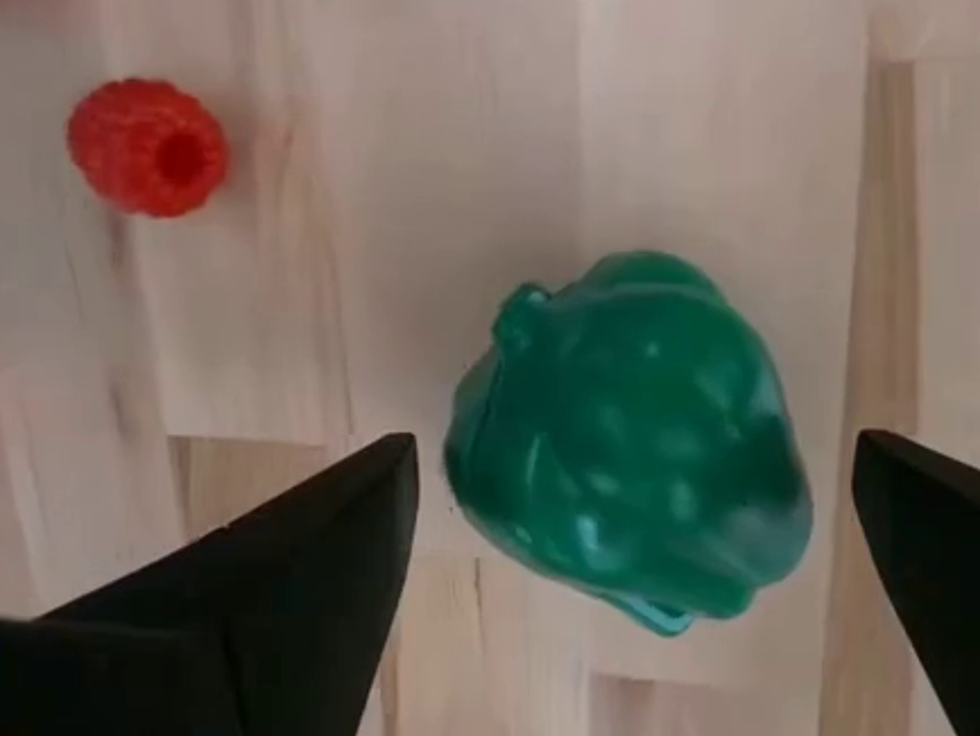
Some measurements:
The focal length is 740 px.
[request] I need to know whether the raspberry seen at (150, 148) is less than 50 millimeters from the hand's fingertips. (Y/N)
[reply] N.
[request] I need to know whether the green toy pepper seen at (630, 460) is less than 50 millimeters from the hand's fingertips. (Y/N)
[reply] Y.
